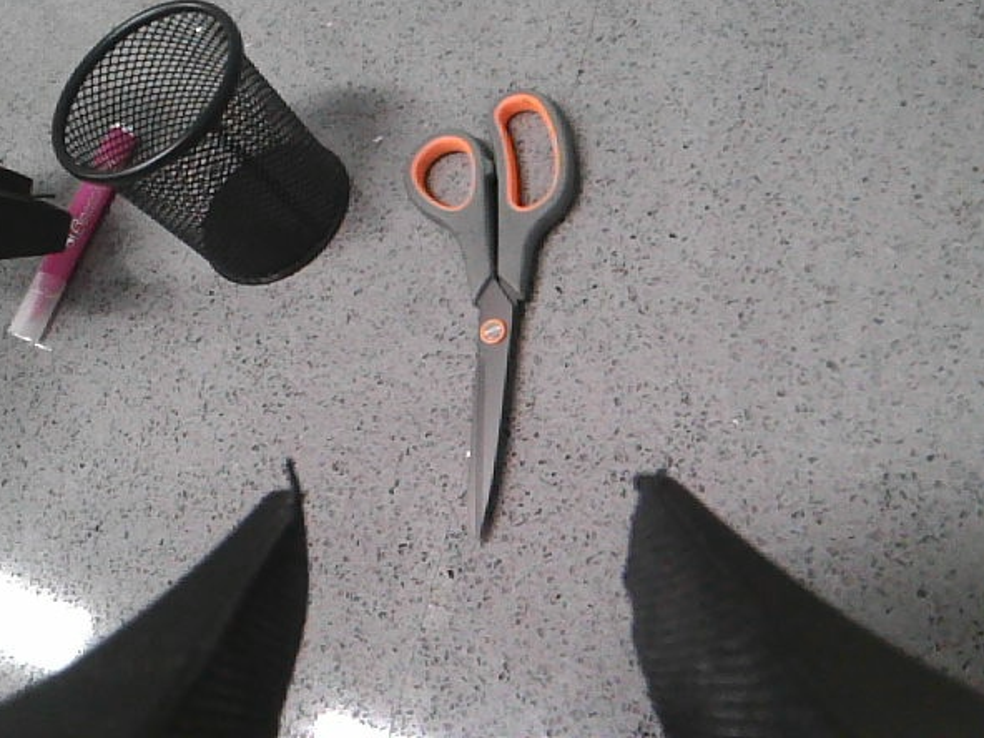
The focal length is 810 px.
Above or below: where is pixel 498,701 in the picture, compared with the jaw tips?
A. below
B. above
A
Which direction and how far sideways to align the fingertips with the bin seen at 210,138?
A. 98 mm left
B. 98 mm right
A
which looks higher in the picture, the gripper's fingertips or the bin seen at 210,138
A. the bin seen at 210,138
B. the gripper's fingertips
A
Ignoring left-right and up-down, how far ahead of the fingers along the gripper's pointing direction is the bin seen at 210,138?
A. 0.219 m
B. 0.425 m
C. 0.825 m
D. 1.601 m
A
